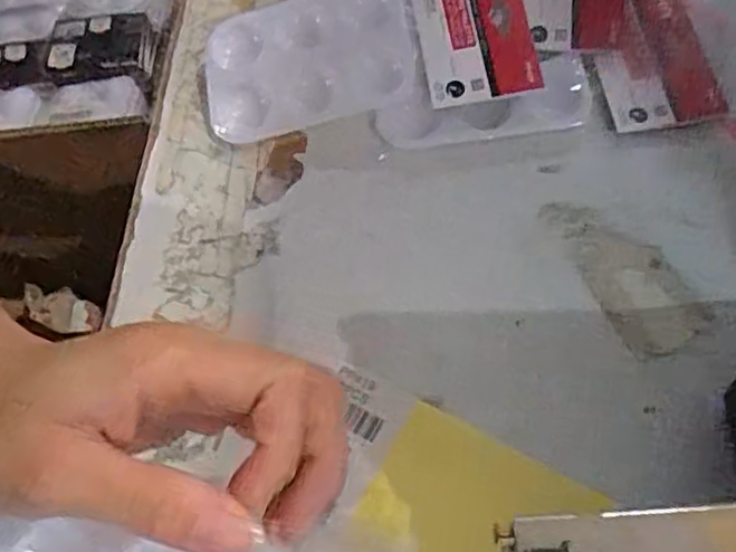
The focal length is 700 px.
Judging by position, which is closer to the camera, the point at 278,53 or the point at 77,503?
the point at 77,503

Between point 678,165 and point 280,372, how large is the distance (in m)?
0.260

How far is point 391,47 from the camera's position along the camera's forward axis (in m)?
0.396

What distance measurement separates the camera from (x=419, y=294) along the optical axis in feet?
1.150

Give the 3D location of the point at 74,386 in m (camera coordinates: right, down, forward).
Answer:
(-0.080, 0.030, 0.204)

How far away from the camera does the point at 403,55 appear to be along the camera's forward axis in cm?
39.4

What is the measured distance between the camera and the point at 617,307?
33.2cm

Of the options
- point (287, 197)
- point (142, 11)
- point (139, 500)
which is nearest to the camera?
point (139, 500)

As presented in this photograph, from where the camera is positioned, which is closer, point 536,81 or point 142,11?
point 536,81

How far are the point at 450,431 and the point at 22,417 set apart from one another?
6.96 inches

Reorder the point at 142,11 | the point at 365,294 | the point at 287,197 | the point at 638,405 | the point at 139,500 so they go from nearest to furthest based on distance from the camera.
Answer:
the point at 139,500 < the point at 638,405 < the point at 365,294 < the point at 287,197 < the point at 142,11

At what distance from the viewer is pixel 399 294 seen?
1.156ft

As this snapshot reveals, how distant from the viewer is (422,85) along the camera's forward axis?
1.279ft

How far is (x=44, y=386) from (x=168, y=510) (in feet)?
0.163

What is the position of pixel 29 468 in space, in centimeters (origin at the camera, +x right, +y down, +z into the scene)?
(-9.0, 5.1, 20.3)

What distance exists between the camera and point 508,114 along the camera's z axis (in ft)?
1.246

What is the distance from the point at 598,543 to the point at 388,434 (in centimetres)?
14.7

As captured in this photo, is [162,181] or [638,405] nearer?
[638,405]

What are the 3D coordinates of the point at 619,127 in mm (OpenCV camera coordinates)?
(141, -83, 375)

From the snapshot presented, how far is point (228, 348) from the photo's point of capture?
0.685 ft

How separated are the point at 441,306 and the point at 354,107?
132 mm

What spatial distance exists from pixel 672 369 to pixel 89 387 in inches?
9.50

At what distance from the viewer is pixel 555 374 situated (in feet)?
1.058
